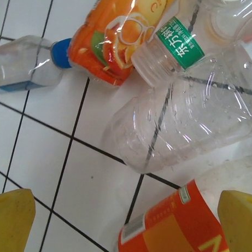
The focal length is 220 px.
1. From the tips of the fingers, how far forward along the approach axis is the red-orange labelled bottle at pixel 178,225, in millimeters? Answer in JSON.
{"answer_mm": 28}
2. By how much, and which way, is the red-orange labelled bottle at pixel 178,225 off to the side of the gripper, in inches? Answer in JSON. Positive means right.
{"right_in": 1.4}
